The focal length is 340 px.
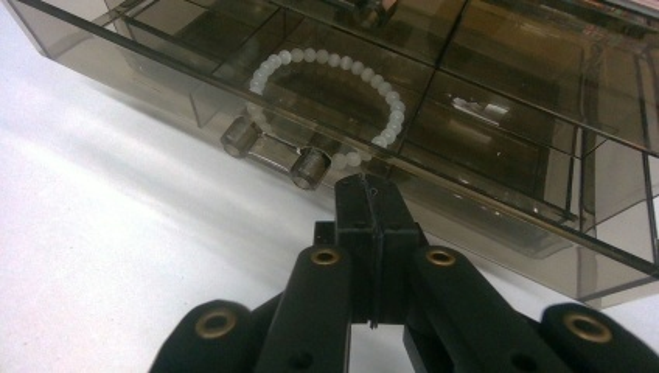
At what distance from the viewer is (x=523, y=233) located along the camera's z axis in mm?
87

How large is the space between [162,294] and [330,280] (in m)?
0.098

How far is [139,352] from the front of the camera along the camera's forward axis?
0.399ft

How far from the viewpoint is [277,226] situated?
0.154m

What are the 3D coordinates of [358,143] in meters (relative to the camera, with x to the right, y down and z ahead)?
(0.008, -0.012, 0.094)

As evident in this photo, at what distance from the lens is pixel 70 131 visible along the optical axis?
0.167 meters

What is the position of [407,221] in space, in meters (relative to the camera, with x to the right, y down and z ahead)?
(0.018, 0.008, 0.079)

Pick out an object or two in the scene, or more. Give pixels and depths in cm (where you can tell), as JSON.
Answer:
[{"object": "white bead bracelet", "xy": [334, 97]}, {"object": "drawer handle", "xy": [275, 153], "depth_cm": 11.4}]

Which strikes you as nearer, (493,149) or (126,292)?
(126,292)

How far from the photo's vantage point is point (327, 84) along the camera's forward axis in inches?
6.92

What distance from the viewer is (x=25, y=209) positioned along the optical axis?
144 millimetres

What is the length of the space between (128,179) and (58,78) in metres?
0.082

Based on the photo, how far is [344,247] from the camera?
7.5cm

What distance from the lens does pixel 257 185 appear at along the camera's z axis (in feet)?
0.535

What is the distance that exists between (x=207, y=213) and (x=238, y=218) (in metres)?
0.014

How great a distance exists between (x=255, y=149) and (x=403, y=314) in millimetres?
72

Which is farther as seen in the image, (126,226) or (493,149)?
(493,149)

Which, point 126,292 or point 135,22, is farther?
point 135,22
